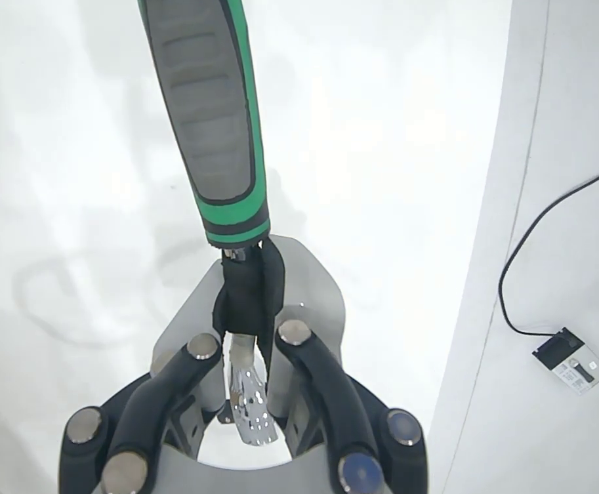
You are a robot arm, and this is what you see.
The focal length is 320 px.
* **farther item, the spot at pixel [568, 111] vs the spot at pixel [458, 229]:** The spot at pixel [568, 111].
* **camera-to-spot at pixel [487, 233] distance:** 87.9 centimetres.
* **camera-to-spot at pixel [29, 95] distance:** 12.3 centimetres.
